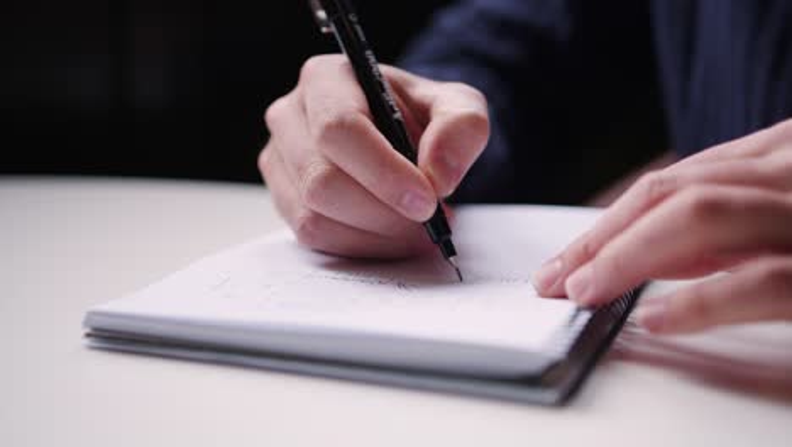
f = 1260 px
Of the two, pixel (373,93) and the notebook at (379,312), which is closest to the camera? The notebook at (379,312)
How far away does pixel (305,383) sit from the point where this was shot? 0.417 m
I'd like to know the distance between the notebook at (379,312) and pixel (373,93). 0.116 m
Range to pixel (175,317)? 0.436 m
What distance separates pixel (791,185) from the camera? 0.444 m
